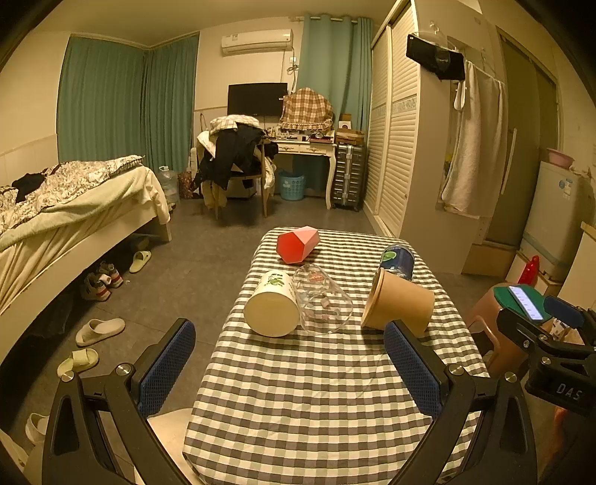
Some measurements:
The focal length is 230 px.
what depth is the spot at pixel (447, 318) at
31.3 centimeters.
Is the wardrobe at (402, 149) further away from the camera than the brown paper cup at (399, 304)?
Yes.
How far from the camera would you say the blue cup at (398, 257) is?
36.2 centimeters.
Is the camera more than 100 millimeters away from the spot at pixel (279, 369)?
Yes.
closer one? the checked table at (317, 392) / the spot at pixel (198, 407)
The spot at pixel (198, 407).
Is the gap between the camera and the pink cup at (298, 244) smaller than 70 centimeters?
Yes.
